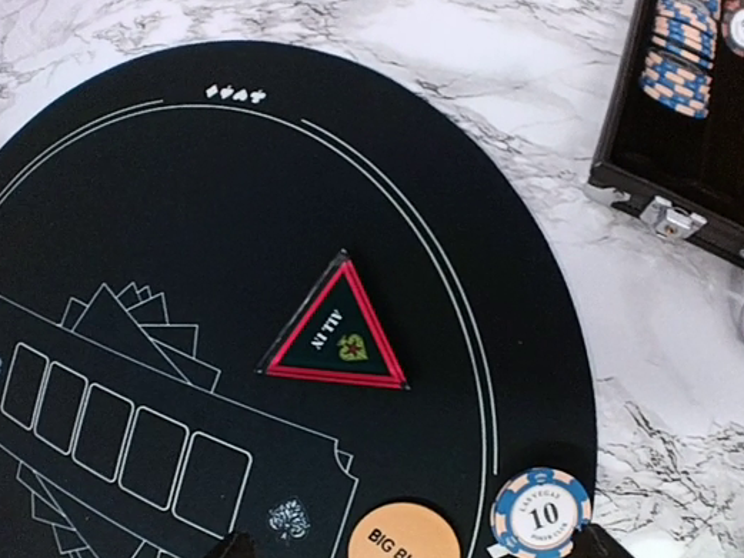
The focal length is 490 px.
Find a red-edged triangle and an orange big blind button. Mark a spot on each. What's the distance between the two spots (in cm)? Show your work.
Red-edged triangle: at (333, 341), depth ≈ 21.6 cm
Orange big blind button: at (403, 548), depth ≈ 19.8 cm
Offset across the image ≈ 9.5 cm
Depth offset = 21.6 − 19.8 = 1.8 cm
Total distance = √(offset across the image² + depth offset²) = √(9.5² + 1.8²) = 9.7 cm
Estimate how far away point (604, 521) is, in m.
0.198
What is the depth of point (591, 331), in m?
0.217
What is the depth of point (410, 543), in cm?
19.8
